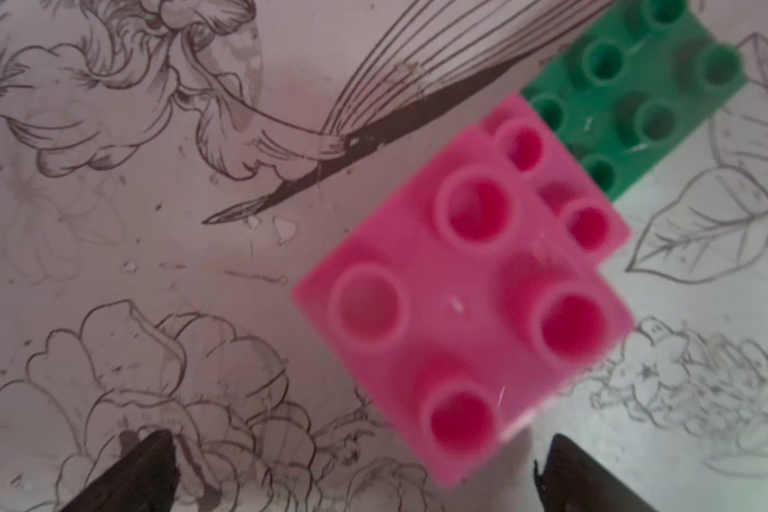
Prompt: quick check: the green brick at [646, 72] left or right of the tool tip
Response: Right.

Prompt: Vertically, in the tool's frame, how far is it from the tool tip's line to the green brick at [646, 72]?
Response: Up by 82 mm.

Prompt: How far to go forward till I'm level with the green brick at [646, 72]?
Response: Approximately 26 mm.

